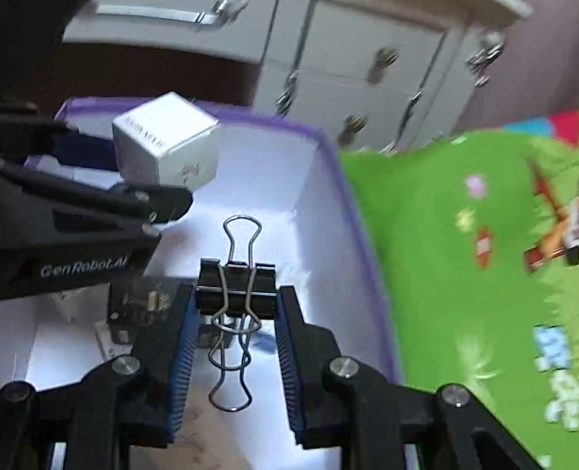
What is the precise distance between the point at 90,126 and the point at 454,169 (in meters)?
0.32

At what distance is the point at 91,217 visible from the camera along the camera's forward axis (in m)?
0.10

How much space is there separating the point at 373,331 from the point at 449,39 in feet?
1.39

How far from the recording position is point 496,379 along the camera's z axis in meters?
0.21

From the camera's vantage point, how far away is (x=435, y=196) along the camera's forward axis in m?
0.27

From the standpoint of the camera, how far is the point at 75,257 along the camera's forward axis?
0.300ft

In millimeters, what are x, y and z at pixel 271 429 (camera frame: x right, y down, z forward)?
(-9, 150, 260)

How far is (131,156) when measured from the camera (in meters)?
0.17

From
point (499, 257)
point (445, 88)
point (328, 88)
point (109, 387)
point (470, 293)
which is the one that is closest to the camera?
point (109, 387)

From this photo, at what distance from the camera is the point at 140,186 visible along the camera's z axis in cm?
15.2

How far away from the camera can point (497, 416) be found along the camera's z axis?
0.643 ft

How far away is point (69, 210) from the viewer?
0.324 feet

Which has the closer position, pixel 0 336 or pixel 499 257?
pixel 0 336

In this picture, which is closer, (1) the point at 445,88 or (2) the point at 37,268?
(2) the point at 37,268

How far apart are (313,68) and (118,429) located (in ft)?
1.46

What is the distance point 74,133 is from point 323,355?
152mm

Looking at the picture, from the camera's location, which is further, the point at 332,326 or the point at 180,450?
the point at 332,326

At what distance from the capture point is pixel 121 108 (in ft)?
0.96

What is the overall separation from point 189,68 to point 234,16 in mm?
125

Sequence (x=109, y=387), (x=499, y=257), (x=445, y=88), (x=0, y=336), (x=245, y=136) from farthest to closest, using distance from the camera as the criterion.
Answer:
(x=445, y=88) > (x=245, y=136) > (x=499, y=257) > (x=0, y=336) > (x=109, y=387)

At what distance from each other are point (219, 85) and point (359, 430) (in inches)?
20.30

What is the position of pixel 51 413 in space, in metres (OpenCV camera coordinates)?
(-0.050, 0.041, 0.063)

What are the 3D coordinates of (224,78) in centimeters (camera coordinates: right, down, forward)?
(-8.8, -22.0, 48.8)
